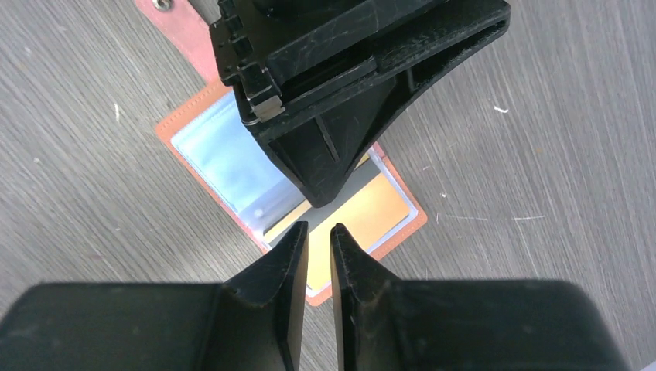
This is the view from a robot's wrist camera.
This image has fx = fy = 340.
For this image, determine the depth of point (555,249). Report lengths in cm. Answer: ~27.8 centimetres
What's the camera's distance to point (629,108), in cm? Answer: ~25.7 centimetres
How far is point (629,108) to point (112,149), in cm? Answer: ~36.7 centimetres
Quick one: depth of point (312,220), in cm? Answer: ~21.5 centimetres
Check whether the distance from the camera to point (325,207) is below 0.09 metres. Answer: no
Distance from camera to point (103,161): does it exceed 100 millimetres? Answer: yes
